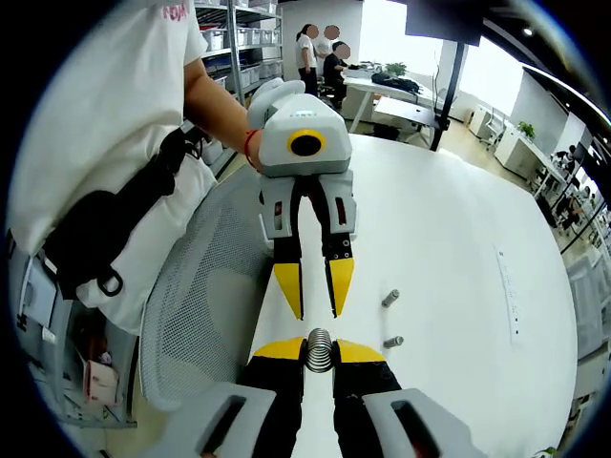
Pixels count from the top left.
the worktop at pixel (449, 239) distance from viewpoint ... 42 centimetres.
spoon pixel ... No spoon in this image.
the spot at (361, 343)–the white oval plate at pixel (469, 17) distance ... Not in view.
